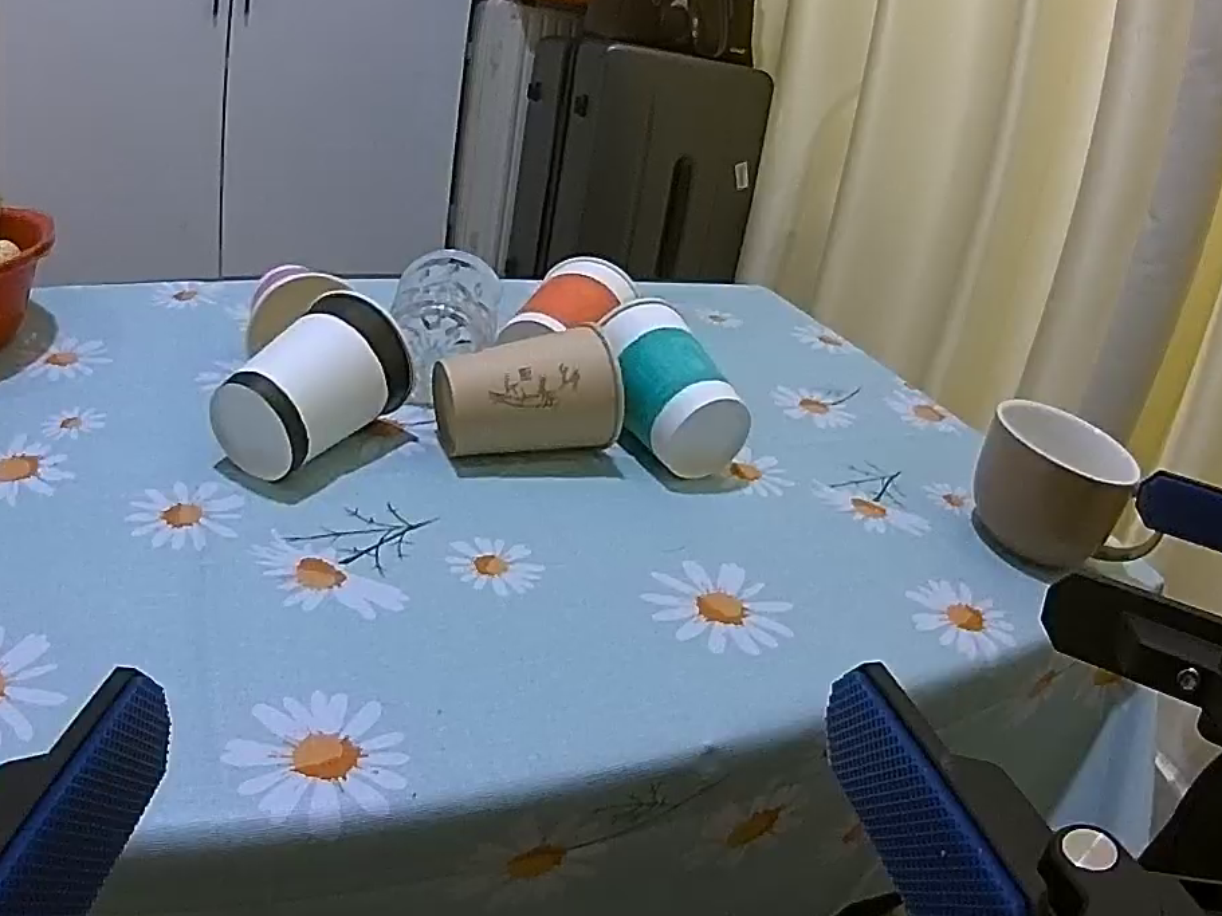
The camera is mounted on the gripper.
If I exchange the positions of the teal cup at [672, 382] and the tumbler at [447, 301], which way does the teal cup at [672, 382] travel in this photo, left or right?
left
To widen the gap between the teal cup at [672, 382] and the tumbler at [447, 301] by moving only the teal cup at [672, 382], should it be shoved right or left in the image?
right
